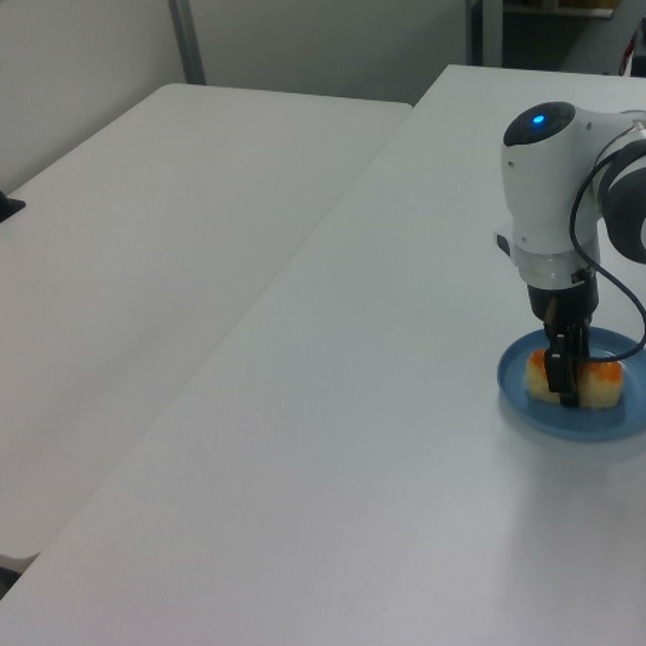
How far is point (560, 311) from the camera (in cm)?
92.6
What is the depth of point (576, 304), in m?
0.920
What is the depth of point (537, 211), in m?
0.843
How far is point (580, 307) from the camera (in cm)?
92.5
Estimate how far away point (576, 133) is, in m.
0.811
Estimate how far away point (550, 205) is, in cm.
83.6
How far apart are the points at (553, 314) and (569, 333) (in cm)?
3.1
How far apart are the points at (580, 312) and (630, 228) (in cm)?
17.6
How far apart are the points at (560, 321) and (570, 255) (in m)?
0.091
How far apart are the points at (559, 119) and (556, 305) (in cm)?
20.7
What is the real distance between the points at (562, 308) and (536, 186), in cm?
15.7
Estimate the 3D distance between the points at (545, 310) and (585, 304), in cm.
4.2
